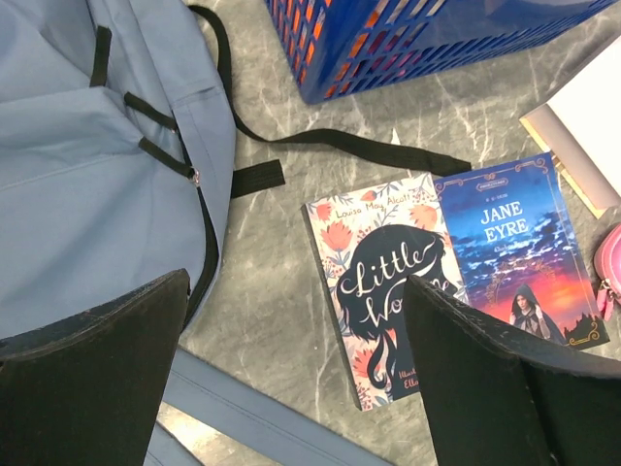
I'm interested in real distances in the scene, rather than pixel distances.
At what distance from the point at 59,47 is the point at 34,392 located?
0.320m

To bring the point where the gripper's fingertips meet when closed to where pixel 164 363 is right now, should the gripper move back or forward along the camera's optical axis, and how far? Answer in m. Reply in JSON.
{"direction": "back", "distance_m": 0.024}

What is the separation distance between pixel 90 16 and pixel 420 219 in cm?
34.4

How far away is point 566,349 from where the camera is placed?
3.16 inches

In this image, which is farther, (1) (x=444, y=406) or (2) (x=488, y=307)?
(2) (x=488, y=307)

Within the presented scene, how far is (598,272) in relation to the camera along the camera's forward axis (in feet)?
1.414

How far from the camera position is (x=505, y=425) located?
0.232 feet

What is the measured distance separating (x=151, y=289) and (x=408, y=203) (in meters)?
0.294

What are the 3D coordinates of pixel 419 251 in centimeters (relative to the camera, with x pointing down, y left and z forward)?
(1.6, -10.6, 36.6)

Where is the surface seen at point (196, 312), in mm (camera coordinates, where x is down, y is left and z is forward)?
(58, 86, 288)

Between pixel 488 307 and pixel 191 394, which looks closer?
pixel 191 394

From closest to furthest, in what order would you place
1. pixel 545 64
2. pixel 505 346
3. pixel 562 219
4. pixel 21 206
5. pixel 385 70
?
1. pixel 505 346
2. pixel 21 206
3. pixel 385 70
4. pixel 562 219
5. pixel 545 64

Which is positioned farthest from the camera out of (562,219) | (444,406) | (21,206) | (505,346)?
(562,219)

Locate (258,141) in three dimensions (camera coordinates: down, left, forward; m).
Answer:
(-0.093, 0.050, 0.374)

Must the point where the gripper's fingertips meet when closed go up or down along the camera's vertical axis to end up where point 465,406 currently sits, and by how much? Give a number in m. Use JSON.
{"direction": "down", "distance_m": 0.023}

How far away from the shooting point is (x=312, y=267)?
0.370 meters

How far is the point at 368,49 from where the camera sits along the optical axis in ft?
0.950

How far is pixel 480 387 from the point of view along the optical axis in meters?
0.081

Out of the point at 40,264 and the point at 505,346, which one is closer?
the point at 505,346

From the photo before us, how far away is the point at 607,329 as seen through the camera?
1.434ft

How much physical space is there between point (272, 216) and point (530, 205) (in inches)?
10.72

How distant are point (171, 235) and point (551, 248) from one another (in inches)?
14.89

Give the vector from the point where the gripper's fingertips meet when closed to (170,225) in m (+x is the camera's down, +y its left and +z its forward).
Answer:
(-0.025, 0.105, 0.153)

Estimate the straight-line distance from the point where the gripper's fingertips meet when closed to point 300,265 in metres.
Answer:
0.219

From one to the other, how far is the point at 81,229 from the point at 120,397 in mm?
253

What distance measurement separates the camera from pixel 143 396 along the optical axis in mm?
110

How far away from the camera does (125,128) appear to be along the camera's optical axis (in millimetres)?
304
